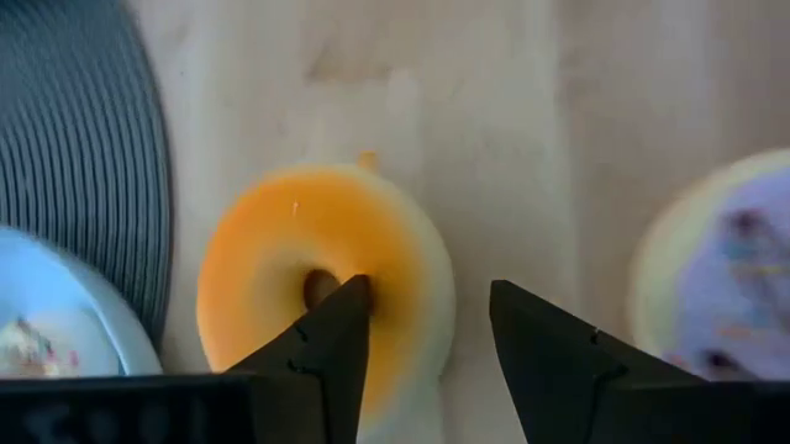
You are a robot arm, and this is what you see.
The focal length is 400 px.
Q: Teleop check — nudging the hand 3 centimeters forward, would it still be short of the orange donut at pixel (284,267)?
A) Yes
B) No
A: B)
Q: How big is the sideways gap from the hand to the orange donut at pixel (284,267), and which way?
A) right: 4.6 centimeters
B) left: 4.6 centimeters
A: B)
